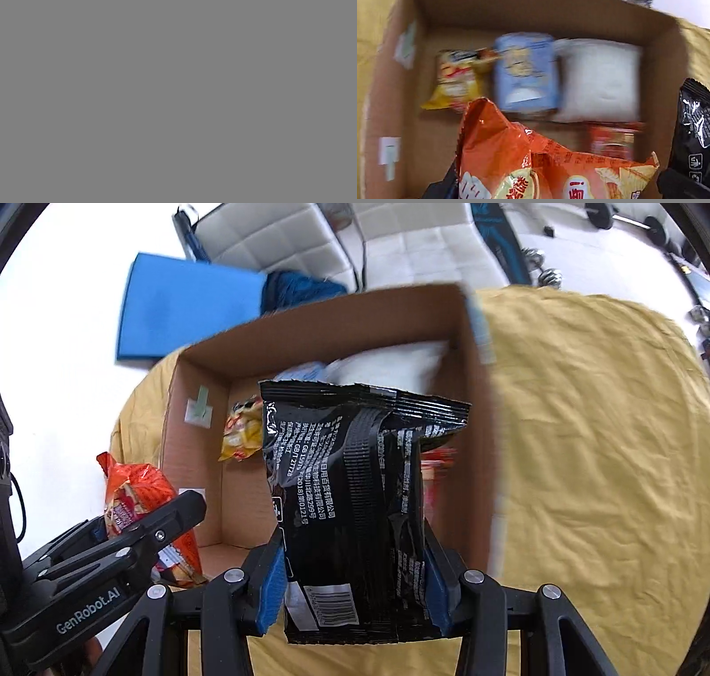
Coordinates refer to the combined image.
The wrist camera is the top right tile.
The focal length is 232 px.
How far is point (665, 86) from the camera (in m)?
0.263
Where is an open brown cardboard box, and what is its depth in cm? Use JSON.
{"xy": [401, 84], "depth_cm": 26.8}
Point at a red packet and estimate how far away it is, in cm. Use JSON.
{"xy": [612, 141], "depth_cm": 28.5}
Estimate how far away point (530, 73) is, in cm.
29.3
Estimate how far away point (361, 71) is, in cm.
29.0
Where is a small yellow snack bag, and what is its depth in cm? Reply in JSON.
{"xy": [455, 84], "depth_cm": 28.9}
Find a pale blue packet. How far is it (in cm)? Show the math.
Pixel: (526, 76)
Edges: (492, 74), (559, 72)
Span in pixels = sqrt((559 - 492)^2 + (74 - 72)^2) = 67 px
Real span ≈ 8.6 cm
Distance = focal length * real span / span in pixels = 232 * 8.6 / 67 = 29.8 cm
